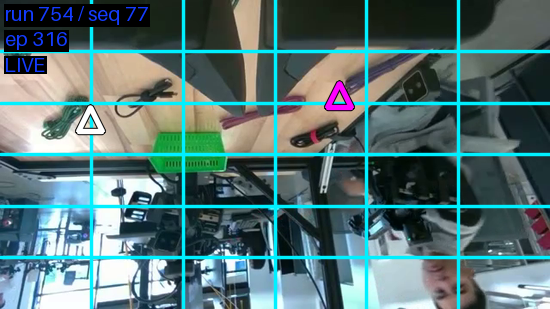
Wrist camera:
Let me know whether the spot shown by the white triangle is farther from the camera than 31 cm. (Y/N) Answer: Y
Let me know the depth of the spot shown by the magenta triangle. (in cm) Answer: 50.1 cm
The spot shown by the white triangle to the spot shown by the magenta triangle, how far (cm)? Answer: 44.3 cm
